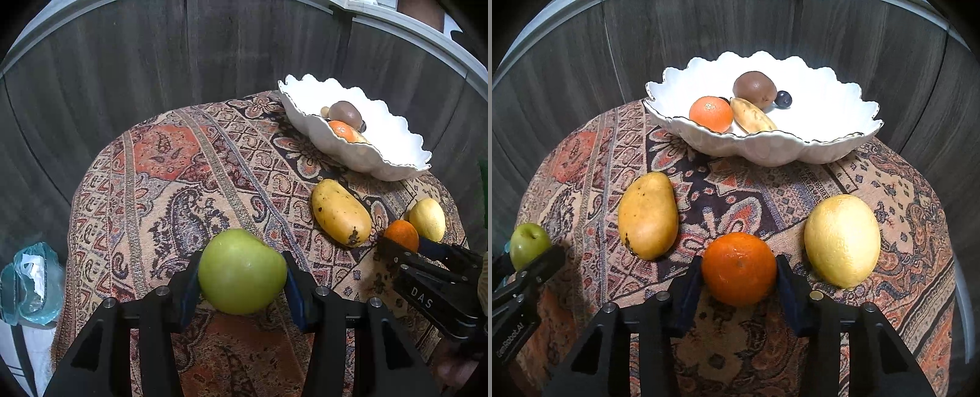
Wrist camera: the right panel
Measured point to point, point (x=870, y=176) and the small banana-like fruit seen at (x=751, y=117) are 144mm apart.
In this photo, of the dark grape seen at (x=783, y=98) and the white scalloped bowl seen at (x=767, y=146), the one closer to the camera is the white scalloped bowl.
Measured from the camera, the small banana-like fruit seen at (x=751, y=117) is 179mm away.
The straight-line distance between point (x=802, y=72) and the large lemon seen at (x=842, y=241) is 297mm.
For the yellow mango seen at (x=648, y=215) versus the brown fruit seen at (x=754, y=87), the deeper object is the brown fruit.
The large lemon seen at (x=842, y=241) sits 95mm from the camera.
As the crow flies, the dark grape seen at (x=783, y=98) to point (x=835, y=219) is 202mm.
